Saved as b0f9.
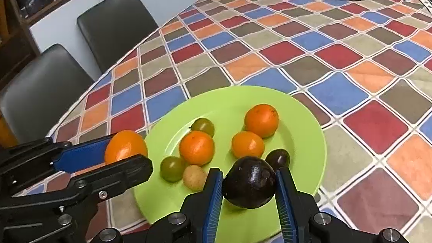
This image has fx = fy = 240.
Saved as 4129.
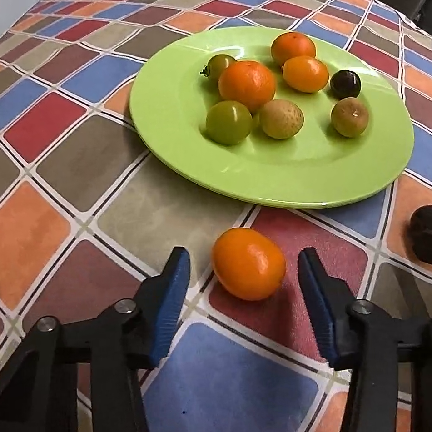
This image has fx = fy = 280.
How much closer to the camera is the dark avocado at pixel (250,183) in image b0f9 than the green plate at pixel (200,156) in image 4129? 0.044 m
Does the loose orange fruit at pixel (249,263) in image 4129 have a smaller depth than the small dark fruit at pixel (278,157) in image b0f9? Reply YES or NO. YES
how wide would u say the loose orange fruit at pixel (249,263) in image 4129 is 0.034 m
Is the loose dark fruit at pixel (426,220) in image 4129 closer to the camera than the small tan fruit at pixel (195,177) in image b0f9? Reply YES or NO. YES
